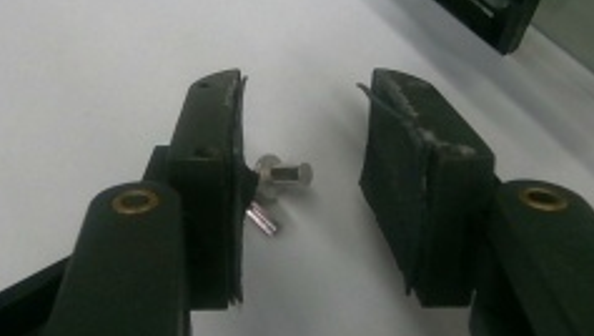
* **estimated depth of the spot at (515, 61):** 11 centimeters
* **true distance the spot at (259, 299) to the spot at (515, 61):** 7 centimeters
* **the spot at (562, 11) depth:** 10 centimeters
